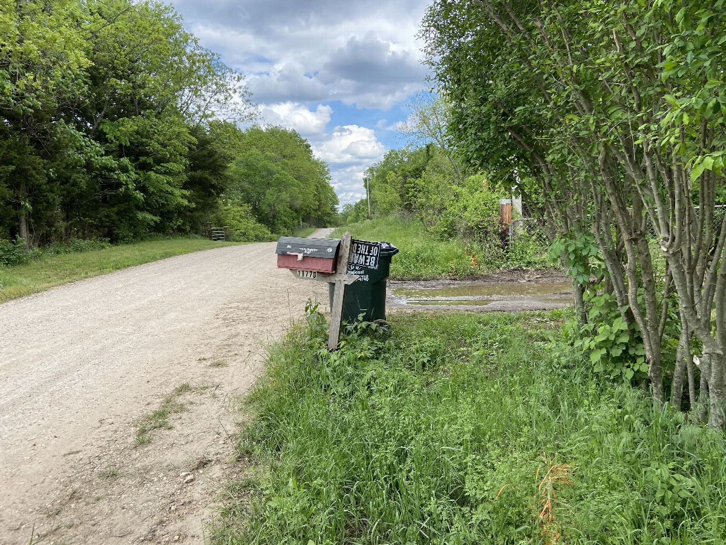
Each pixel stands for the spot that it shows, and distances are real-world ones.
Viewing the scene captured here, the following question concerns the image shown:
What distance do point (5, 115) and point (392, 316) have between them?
12.9m

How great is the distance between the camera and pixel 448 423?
2908 mm

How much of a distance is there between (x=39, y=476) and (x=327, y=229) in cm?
5650

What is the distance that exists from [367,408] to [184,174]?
21704mm

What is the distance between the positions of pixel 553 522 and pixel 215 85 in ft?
97.4

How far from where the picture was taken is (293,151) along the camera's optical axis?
52375 mm

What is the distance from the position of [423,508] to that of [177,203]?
72.3ft

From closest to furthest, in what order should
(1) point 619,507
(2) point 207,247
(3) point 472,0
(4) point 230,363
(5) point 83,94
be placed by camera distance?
(1) point 619,507, (3) point 472,0, (4) point 230,363, (5) point 83,94, (2) point 207,247

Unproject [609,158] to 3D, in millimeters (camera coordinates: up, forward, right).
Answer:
(901, 3252, 1957)

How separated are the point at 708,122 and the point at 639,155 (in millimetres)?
1141

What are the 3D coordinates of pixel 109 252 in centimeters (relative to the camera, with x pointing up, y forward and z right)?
(70, 1456, -902)

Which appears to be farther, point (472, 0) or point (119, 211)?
point (119, 211)

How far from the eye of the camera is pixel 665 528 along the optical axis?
2023 mm

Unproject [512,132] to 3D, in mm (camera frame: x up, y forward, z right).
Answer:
(1392, 4070, 1482)

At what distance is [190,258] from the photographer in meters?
14.7

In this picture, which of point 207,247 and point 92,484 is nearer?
point 92,484

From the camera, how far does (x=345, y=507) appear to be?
2.44m

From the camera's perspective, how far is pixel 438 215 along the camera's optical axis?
16000mm

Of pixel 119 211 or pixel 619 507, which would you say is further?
pixel 119 211

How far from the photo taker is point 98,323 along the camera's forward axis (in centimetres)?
623

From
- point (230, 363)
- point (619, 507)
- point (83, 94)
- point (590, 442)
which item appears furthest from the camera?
point (83, 94)

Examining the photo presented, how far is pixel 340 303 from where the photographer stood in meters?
4.45

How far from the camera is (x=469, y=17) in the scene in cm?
411
